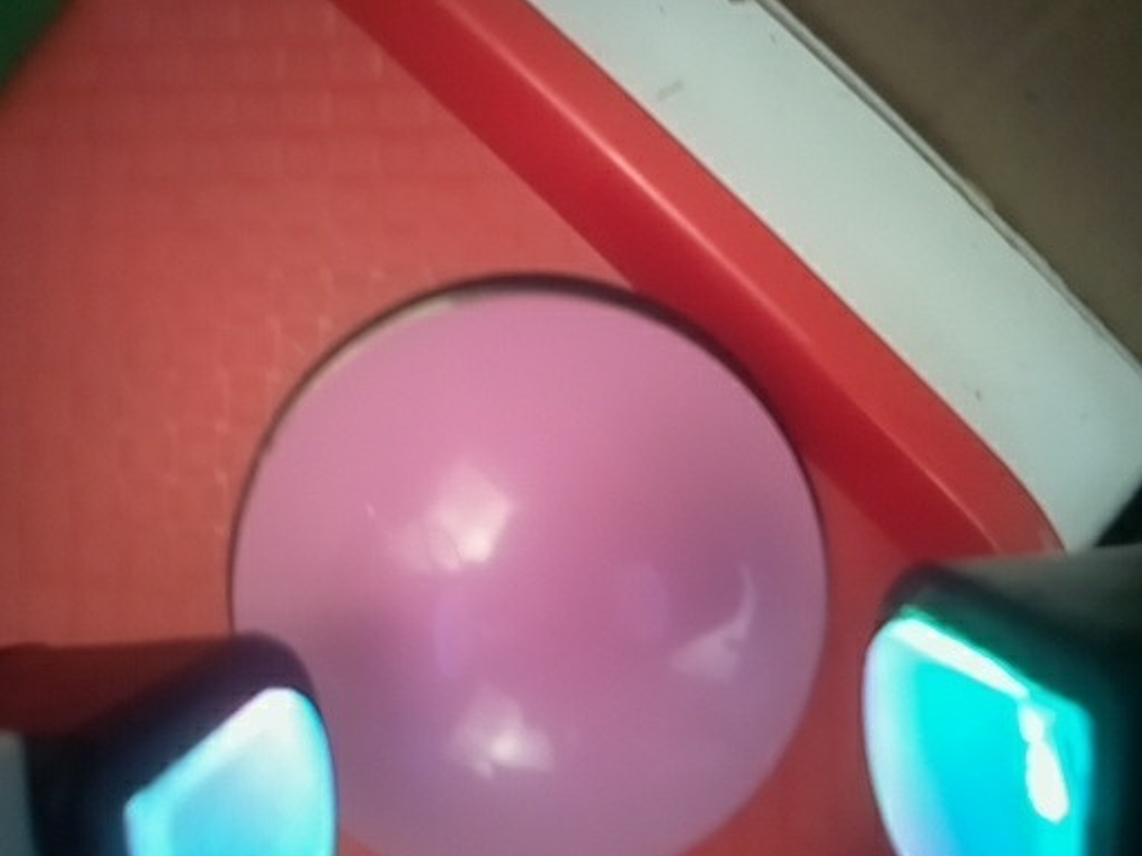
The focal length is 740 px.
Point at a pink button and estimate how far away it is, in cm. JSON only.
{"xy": [527, 587], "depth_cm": 8.2}
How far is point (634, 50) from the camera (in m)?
0.128
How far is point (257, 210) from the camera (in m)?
0.118
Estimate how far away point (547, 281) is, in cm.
12.1
